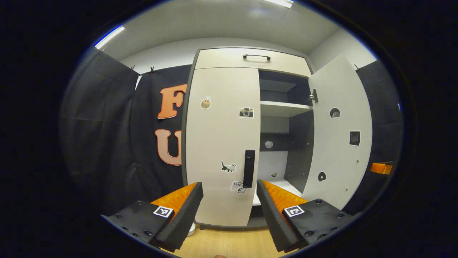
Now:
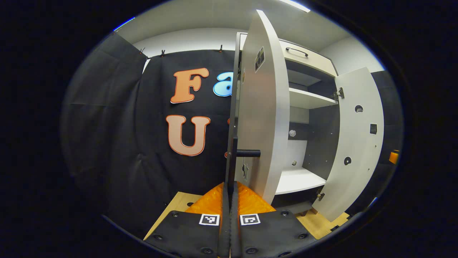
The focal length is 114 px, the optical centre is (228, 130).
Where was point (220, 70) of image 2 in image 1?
hidden
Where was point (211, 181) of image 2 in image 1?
hidden
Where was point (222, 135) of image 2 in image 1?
hidden
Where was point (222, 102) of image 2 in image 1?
hidden
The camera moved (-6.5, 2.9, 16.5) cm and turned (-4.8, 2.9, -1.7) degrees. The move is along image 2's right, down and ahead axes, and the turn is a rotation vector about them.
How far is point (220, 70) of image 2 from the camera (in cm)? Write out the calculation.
Same point in image 1: hidden, so can't triangulate
Estimated depth ≈ 29.1 cm
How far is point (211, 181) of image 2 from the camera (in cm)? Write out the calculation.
Same point in image 1: hidden, so can't triangulate
Estimated depth ≈ 31.0 cm
